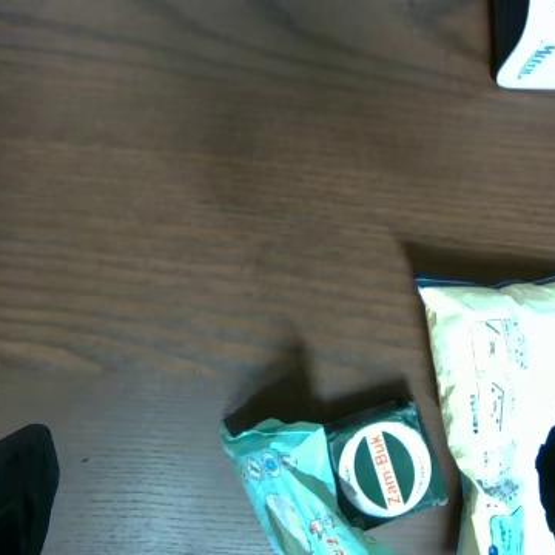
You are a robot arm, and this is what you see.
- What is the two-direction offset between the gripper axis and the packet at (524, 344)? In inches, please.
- Shift 5.0 in to the right and 3.2 in down.
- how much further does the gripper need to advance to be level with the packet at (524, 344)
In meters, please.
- 0.161 m or so.
